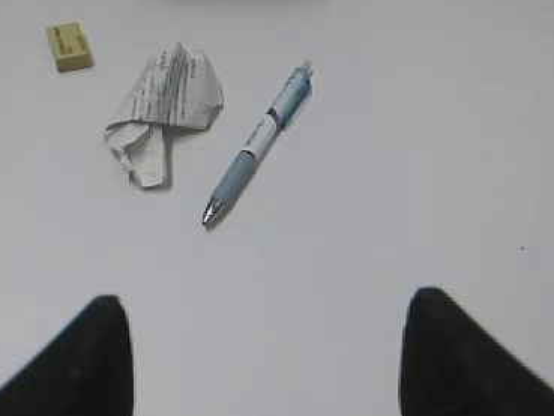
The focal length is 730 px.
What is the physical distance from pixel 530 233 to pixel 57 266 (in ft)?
0.856

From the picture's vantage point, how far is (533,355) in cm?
37.5

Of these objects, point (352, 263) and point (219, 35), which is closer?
point (352, 263)

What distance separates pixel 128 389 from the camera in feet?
0.375

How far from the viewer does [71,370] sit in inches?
3.65

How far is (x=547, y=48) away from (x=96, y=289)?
0.348 meters

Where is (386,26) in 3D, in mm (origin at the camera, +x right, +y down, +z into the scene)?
(77, -128, 518)

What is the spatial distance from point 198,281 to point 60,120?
0.140m

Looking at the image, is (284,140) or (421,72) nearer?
(284,140)

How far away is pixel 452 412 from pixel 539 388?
0.039ft

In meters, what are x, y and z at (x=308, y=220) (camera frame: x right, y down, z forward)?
(0.018, 0.007, 0.414)

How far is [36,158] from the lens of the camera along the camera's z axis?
42.5 cm

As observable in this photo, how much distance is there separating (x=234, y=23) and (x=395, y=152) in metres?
0.151

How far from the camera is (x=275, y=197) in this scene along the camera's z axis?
42.1 cm

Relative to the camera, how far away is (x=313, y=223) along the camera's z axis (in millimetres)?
413

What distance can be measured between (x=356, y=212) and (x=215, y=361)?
0.120 m

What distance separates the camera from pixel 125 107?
1.387 feet

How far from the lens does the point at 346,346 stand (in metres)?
0.369

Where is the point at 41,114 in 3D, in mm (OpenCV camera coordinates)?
(-142, -56, 445)

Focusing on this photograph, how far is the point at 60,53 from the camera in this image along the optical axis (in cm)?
46.3

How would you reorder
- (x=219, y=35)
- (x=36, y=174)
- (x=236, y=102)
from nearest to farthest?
1. (x=36, y=174)
2. (x=236, y=102)
3. (x=219, y=35)

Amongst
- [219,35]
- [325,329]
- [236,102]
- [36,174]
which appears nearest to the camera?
[325,329]
